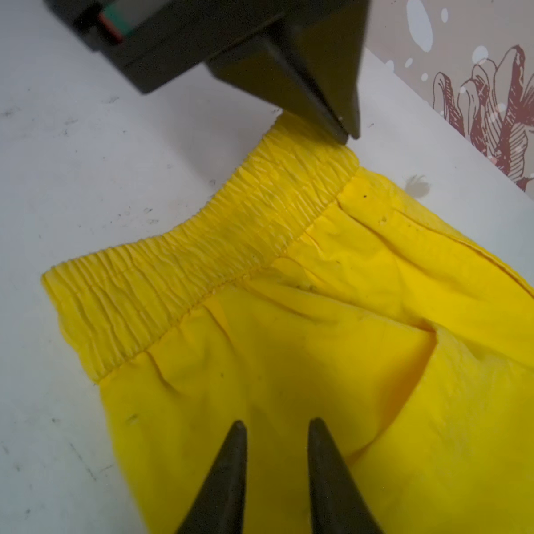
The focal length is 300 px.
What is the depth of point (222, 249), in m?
0.17
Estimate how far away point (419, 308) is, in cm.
19.9
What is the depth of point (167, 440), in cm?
12.2
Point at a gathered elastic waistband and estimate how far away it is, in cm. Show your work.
Pixel: (122, 293)
Opposite edges: (62, 333), (343, 146)
Span in pixels = sqrt((343 - 62)^2 + (333 - 146)^2) = 338 px
Real span ≈ 16.2 cm
Depth = focal length * real span / span in pixels = 300 * 16.2 / 338 = 14.4 cm
